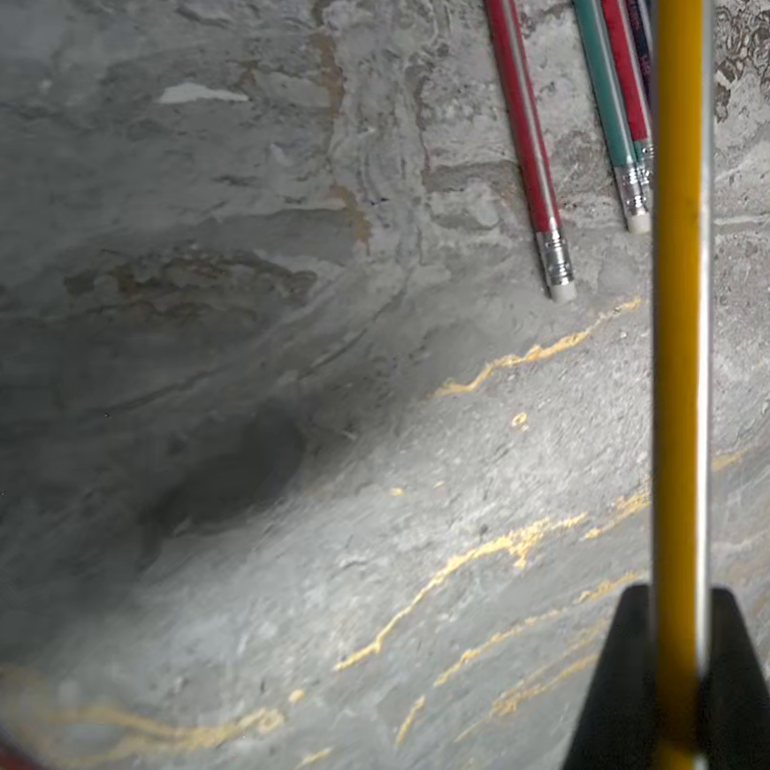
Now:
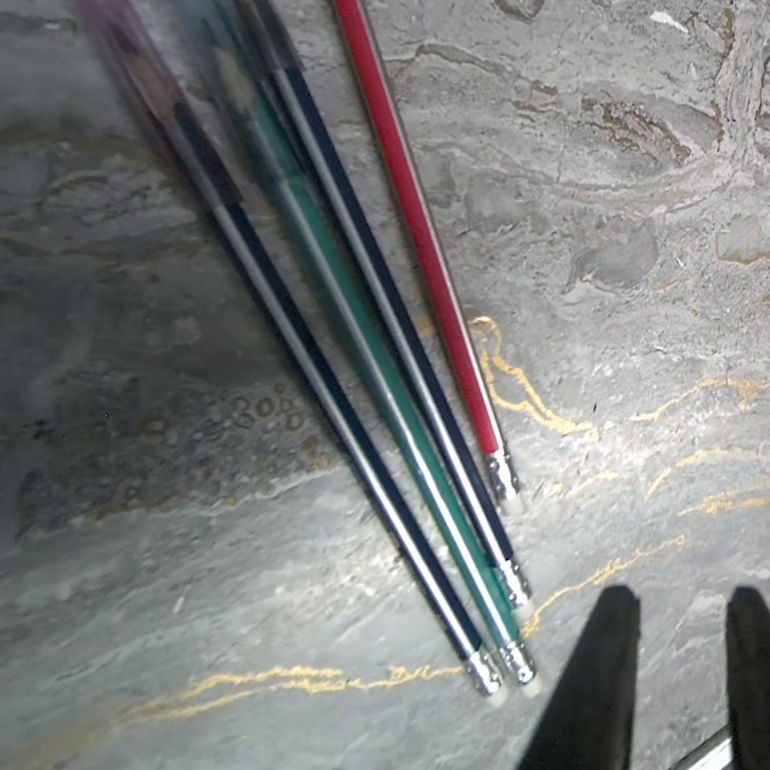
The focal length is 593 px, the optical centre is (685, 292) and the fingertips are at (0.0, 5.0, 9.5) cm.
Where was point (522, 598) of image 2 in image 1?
out of view
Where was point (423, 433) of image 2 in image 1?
out of view
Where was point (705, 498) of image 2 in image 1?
[494, 700]
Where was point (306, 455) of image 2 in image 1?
out of view
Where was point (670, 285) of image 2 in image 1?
[342, 472]
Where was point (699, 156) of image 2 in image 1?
[335, 275]
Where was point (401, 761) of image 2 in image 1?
out of view
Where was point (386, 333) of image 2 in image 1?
out of view
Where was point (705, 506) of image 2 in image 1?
[498, 708]
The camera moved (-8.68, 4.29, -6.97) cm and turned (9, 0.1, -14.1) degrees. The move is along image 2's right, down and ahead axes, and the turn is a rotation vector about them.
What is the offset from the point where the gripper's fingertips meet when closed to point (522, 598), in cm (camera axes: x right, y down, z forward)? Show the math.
Match in image 1: out of view, so can't triangulate
Depth by eye ≈ 17.8 cm
Right of the camera ≈ -4.9 cm
Down from the camera ≈ 8.6 cm
Offset = (right, down, depth) - fingertips = (-4.9, 8.6, 17.8) - (0.0, 5.0, 9.5) = (-4.9, 3.6, 8.3) cm
Between the fingers? no
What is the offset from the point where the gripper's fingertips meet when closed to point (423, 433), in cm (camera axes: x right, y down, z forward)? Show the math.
Match in image 1: out of view, so can't triangulate
Depth by eye ≈ 16.3 cm
Right of the camera ≈ -7.2 cm
Down from the camera ≈ 3.7 cm
Offset = (right, down, depth) - fingertips = (-7.2, 3.7, 16.3) - (0.0, 5.0, 9.5) = (-7.2, -1.3, 6.8) cm
Between the fingers? no
